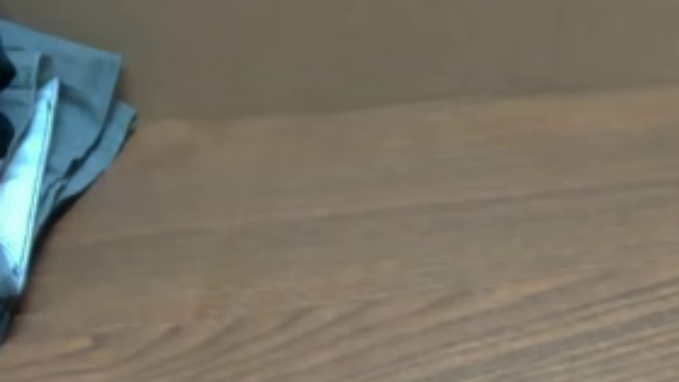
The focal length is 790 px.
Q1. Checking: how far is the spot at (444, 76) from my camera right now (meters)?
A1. 0.618

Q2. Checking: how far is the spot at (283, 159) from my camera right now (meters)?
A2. 0.556

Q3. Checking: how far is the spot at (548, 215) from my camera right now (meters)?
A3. 0.470

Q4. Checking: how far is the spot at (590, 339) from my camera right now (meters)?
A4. 0.369

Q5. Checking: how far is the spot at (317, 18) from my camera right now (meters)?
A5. 0.586

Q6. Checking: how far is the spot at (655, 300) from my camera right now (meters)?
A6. 0.390

